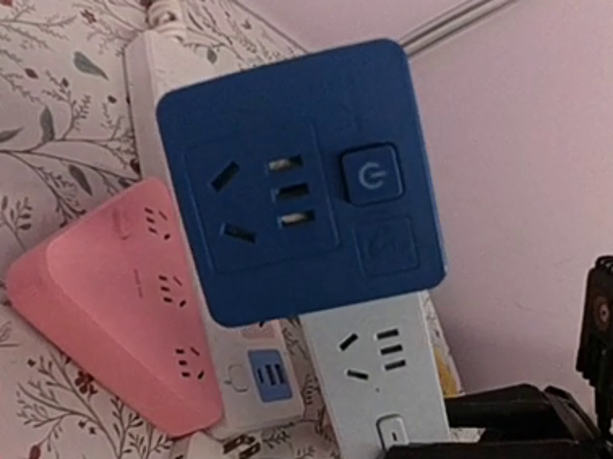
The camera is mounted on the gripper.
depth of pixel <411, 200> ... 122 millimetres.
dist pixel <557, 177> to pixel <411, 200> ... 719 millimetres.
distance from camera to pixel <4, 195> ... 269 millimetres.
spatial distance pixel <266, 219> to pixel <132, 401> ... 182 millimetres.
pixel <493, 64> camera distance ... 824 millimetres.
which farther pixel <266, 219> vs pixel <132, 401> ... Pixel <132, 401>.
